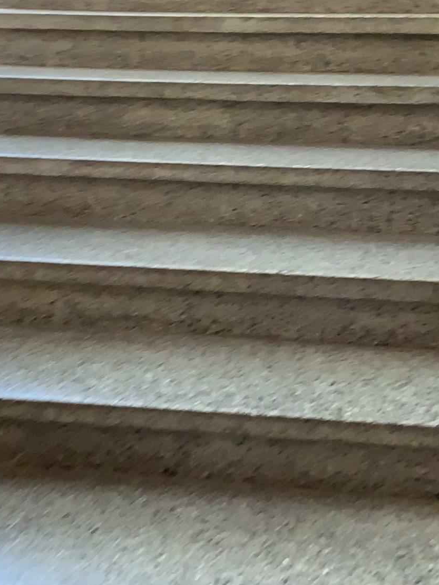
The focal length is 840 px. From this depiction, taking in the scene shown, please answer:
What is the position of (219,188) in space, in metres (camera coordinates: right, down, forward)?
(0.00, -0.25, 1.97)

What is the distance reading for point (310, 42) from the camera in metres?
2.45

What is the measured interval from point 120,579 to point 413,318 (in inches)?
30.3

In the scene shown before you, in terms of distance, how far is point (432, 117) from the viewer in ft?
7.08

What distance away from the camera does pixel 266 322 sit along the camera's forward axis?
173cm

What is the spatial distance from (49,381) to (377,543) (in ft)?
2.08

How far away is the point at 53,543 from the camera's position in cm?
135

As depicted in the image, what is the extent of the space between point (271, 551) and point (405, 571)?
0.67ft

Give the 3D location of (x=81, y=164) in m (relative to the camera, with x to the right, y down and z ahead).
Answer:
(-0.33, -0.30, 1.96)

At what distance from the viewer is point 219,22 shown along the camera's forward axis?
249 cm

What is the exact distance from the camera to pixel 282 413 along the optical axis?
1466 mm

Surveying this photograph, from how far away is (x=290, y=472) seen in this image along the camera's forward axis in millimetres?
1515

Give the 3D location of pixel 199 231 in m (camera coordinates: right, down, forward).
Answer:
(-0.05, -0.14, 1.97)

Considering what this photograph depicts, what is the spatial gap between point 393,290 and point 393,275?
0.11ft

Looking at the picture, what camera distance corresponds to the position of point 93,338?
172 cm

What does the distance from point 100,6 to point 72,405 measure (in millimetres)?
1529

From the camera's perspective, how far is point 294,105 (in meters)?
2.17
